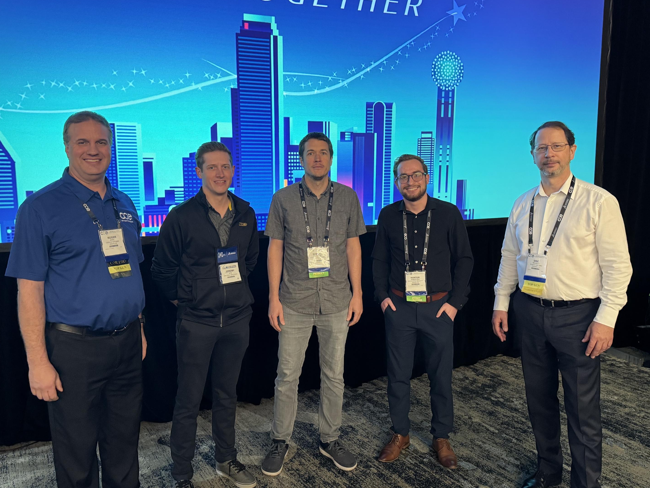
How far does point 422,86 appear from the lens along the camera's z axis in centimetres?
368

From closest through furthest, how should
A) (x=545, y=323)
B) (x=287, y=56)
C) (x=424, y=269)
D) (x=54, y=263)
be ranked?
(x=54, y=263), (x=545, y=323), (x=424, y=269), (x=287, y=56)

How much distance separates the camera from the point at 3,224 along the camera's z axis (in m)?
2.54

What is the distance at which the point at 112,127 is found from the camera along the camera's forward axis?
107 inches

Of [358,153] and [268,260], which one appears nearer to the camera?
[268,260]

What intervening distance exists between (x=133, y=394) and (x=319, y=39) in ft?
8.41

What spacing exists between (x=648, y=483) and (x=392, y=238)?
175 cm

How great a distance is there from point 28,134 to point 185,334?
4.84ft

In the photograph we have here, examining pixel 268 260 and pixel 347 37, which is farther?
pixel 347 37

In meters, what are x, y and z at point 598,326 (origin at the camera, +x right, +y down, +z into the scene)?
(1.11, 0.33, 1.92)

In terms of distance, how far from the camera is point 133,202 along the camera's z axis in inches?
85.6

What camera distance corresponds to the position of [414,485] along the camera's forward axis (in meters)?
2.33

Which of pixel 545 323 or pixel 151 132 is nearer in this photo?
pixel 545 323

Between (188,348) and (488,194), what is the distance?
2.96m

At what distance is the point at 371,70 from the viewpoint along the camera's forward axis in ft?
11.3

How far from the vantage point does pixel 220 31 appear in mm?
2961

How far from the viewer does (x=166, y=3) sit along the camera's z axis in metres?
2.80

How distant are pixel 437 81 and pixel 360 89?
2.37 feet

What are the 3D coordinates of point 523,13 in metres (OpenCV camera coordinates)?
(1.70, -1.98, 4.00)

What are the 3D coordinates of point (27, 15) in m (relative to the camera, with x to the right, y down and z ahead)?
(-1.61, -1.24, 2.48)

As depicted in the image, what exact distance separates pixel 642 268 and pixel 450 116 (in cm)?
264

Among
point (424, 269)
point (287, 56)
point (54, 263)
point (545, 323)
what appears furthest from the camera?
point (287, 56)

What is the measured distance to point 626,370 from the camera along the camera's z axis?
3991 millimetres
